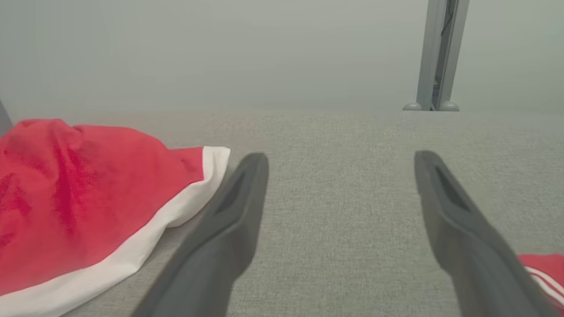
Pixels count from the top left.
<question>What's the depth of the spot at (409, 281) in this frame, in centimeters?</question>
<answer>Around 22.8 cm.</answer>
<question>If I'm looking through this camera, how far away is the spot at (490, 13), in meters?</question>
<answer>About 0.584 m.</answer>
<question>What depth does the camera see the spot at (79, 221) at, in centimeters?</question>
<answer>28.0 cm.</answer>
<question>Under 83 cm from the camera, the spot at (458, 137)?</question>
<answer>Yes</answer>
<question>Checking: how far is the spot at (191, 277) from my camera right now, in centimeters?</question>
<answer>The camera is 7.2 cm from the spot at (191, 277).</answer>
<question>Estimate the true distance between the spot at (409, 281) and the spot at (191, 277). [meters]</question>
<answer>Around 0.192 m, point to point.</answer>
